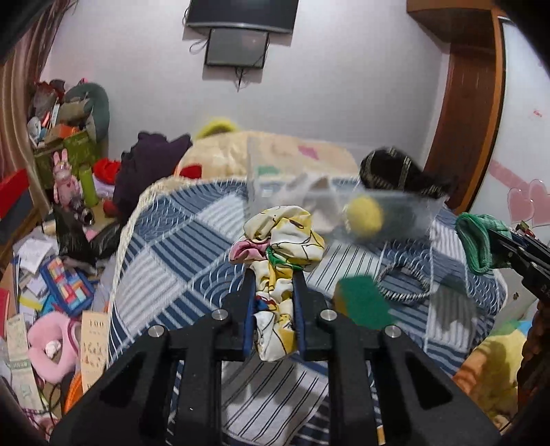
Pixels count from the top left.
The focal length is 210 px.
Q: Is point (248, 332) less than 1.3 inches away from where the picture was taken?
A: no
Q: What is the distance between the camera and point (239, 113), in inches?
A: 54.0 inches or so.
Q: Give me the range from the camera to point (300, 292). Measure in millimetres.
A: Approximately 94 millimetres.
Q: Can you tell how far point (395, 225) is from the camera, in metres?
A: Maybe 0.229 metres.
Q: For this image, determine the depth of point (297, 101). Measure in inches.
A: 55.1 inches from the camera.
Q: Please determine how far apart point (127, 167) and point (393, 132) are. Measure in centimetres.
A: Best guess: 213.0 centimetres.
